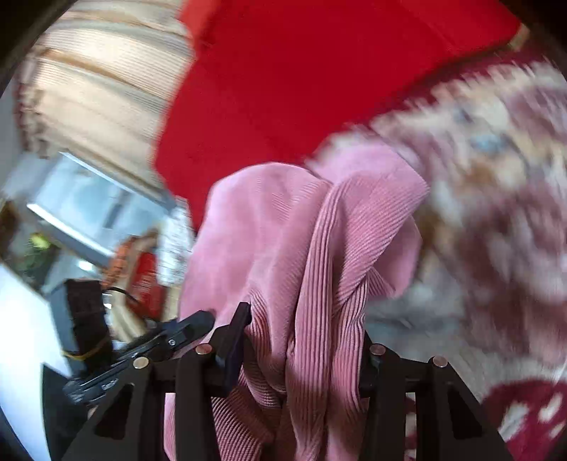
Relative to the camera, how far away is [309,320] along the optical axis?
8.9 cm

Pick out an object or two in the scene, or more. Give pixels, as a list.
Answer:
- floral blanket (496,177)
- glass-fronted cabinet (89,206)
- garment (284,231)
- curtain (99,89)

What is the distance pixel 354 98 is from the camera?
314 mm

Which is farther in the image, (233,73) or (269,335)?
(233,73)

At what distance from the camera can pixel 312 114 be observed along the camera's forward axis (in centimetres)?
38.0

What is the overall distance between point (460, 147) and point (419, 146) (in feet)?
0.17

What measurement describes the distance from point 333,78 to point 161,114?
94.4 cm

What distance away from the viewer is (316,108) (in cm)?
36.9

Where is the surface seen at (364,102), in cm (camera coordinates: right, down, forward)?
(13.9, -25.9, 30.8)

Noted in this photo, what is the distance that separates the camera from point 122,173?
111.2cm

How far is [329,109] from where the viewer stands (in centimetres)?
35.4

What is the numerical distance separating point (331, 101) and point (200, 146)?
18.78 inches

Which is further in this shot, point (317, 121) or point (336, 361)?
point (317, 121)

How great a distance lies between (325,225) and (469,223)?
0.12 m

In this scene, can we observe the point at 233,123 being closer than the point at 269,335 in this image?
No

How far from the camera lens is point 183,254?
817 millimetres

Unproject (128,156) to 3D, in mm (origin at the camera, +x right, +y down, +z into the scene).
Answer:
(-1003, -570, 1006)

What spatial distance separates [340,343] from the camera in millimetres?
85
